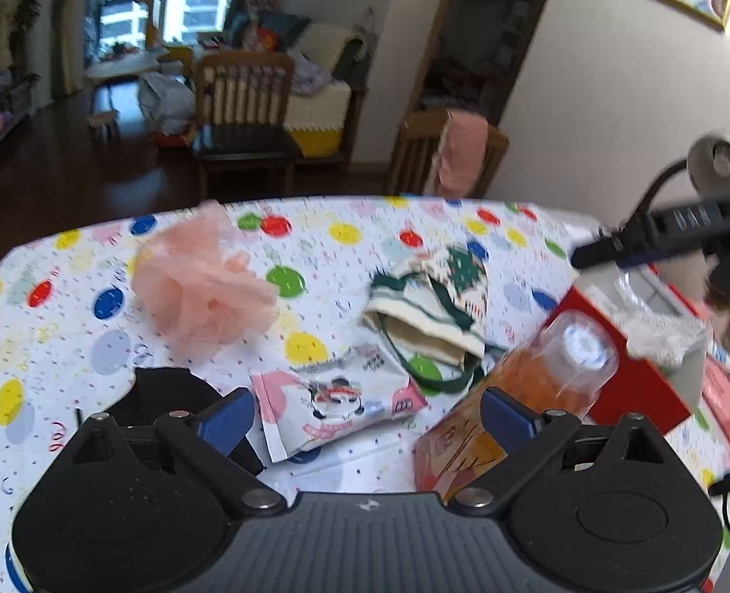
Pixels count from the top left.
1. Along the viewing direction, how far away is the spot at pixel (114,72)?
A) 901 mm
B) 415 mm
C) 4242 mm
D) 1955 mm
D
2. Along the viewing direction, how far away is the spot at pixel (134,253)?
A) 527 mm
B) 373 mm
B
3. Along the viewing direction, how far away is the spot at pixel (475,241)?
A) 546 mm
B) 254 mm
A
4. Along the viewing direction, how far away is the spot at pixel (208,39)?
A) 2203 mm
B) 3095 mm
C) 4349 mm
B
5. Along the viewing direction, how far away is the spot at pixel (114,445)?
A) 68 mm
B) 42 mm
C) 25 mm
A
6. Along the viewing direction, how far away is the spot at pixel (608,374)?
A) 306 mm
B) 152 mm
B
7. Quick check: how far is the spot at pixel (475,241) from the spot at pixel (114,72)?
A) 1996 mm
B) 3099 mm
B
